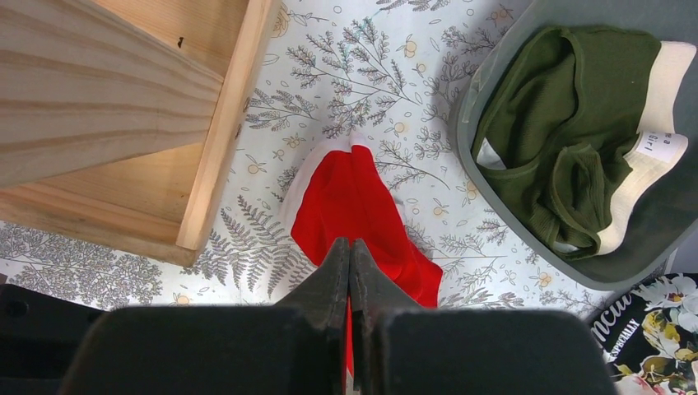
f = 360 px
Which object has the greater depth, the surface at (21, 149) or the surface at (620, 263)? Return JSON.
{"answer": "surface at (620, 263)"}

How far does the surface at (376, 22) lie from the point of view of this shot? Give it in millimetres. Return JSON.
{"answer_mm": 300}

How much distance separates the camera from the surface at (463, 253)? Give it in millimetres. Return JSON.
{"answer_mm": 364}

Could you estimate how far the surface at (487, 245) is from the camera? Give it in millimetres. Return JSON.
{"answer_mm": 367}

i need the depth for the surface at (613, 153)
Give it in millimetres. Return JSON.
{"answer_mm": 326}

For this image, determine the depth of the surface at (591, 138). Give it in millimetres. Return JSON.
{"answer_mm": 340}

